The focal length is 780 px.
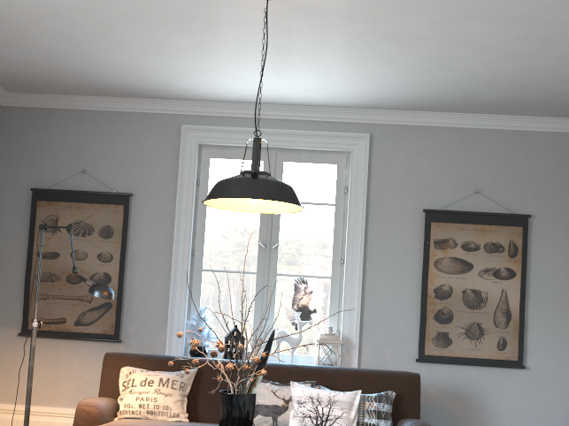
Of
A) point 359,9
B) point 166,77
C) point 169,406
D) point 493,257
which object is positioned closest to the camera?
point 359,9

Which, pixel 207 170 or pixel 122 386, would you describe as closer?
pixel 122 386

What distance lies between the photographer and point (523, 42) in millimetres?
4471

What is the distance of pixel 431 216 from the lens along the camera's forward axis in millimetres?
5880

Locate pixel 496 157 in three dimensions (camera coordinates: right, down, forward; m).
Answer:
(1.59, -0.41, 5.97)

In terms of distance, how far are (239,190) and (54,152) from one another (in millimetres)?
2918

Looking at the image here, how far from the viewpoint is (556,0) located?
3.90 meters

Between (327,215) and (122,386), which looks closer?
(122,386)

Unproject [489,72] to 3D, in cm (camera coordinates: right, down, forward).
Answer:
(128, -88, 499)

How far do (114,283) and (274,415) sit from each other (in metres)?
1.74

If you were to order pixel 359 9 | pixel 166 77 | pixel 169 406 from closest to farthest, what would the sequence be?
pixel 359 9, pixel 169 406, pixel 166 77

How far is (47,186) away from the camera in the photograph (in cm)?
603

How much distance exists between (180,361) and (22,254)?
5.37ft

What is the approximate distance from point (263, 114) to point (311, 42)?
1450mm

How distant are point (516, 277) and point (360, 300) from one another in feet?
3.78

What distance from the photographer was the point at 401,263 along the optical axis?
588 cm

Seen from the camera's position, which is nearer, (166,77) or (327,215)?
(166,77)

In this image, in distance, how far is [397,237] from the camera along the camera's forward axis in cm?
591

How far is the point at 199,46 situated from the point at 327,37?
2.64ft

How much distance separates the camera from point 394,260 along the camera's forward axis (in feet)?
19.3

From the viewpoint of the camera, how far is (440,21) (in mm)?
4231

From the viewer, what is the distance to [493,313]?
5778 mm

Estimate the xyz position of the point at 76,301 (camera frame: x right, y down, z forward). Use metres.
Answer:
(-1.57, 0.67, 5.86)
